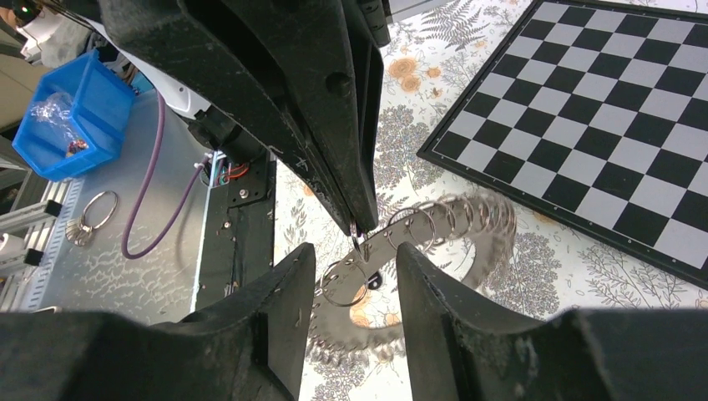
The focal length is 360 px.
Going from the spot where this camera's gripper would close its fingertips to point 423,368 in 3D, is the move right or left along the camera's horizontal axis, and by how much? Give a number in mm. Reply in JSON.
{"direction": "right", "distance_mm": 17}

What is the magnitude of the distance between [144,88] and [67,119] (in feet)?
0.59

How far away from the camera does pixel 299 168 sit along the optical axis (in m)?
0.13

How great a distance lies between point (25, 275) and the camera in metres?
0.68

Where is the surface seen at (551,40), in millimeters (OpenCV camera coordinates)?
(260, -220, 479)

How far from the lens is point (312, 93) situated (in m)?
0.11

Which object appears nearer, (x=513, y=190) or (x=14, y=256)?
(x=513, y=190)

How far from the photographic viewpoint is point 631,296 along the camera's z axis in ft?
1.11

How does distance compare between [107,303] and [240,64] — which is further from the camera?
[107,303]

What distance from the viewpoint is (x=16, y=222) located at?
0.73 metres

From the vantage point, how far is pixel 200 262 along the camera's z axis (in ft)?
1.77

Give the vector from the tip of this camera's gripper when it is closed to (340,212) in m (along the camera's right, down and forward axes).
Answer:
(-0.007, -0.015, 0.004)

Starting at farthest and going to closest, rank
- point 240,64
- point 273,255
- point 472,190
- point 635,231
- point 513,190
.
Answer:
point 273,255, point 472,190, point 513,190, point 635,231, point 240,64

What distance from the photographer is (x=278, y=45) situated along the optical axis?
92 mm

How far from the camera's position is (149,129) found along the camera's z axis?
750mm

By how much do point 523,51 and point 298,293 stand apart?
19.98 inches

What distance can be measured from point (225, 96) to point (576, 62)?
19.31 inches

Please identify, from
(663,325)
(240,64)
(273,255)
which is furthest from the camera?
(273,255)

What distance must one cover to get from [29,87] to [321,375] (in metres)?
3.03

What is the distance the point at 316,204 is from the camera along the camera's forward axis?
1.692 ft

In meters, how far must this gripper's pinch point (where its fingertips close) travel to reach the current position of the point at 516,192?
0.31

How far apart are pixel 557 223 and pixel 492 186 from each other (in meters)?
0.08

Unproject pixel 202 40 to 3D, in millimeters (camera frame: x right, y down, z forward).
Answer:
(-37, -39, 86)

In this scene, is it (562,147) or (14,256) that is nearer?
(562,147)

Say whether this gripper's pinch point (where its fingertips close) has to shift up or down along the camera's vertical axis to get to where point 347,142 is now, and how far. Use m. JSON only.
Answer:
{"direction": "up", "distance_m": 0.040}

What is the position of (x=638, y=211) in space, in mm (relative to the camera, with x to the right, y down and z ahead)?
(277, 7, 352)

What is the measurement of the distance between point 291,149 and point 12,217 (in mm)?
922
